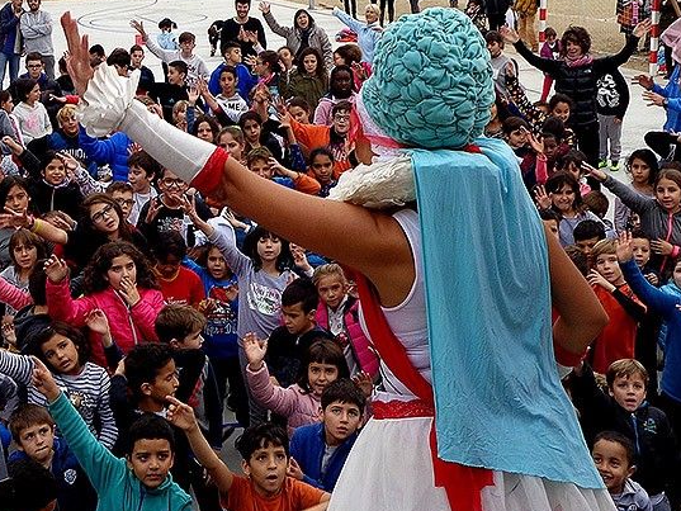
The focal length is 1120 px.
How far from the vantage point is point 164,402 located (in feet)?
14.0

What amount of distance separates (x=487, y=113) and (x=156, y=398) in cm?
247

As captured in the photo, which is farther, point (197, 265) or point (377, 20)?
point (377, 20)

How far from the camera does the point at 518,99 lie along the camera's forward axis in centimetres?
1080

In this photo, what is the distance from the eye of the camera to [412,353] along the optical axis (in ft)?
7.47

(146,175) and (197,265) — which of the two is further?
(146,175)

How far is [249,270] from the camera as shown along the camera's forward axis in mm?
6050

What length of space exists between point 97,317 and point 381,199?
3.50m

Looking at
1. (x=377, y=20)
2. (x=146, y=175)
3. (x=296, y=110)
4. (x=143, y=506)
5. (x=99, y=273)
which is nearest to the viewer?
(x=143, y=506)

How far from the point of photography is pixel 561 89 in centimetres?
1044

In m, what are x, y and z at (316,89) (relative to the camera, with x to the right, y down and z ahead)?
(-0.25, -1.64, 11.07)

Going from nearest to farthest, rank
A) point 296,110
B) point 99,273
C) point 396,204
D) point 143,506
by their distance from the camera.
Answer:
1. point 396,204
2. point 143,506
3. point 99,273
4. point 296,110

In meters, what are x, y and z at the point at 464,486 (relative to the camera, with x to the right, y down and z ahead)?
(0.24, 0.45, 2.20)

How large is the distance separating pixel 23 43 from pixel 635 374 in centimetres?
1306

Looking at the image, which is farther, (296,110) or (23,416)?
(296,110)

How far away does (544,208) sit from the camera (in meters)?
6.73

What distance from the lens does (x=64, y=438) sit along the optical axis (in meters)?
3.92

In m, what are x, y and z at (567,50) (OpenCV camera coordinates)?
(2.06, -1.88, 10.49)

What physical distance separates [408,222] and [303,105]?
797 cm

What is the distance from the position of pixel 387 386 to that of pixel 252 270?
373 cm

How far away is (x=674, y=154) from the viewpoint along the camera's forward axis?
965 cm

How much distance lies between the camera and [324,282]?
219 inches

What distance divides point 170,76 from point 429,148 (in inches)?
349
